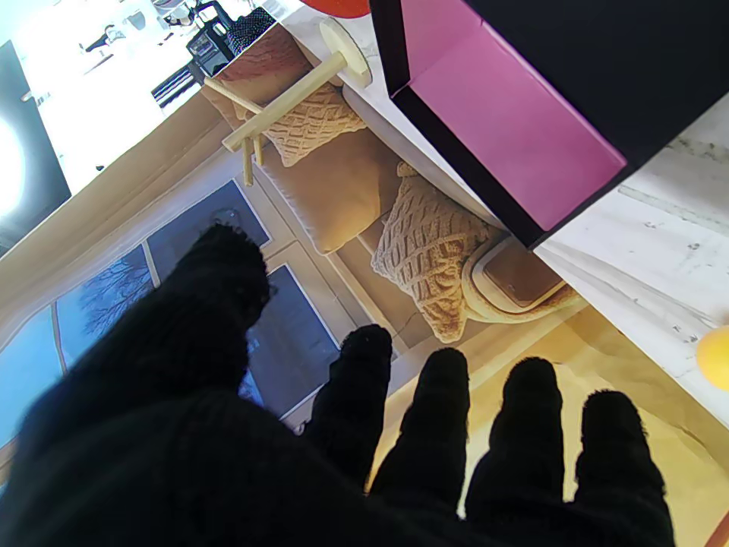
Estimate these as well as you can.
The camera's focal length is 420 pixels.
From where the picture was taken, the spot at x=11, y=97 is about 329.2 cm away.
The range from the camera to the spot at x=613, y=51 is 11.0 cm.
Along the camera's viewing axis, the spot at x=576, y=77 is 11.1 cm out.
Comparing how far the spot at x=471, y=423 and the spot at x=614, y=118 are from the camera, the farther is the spot at x=471, y=423.
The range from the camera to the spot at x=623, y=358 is 47.1 cm.
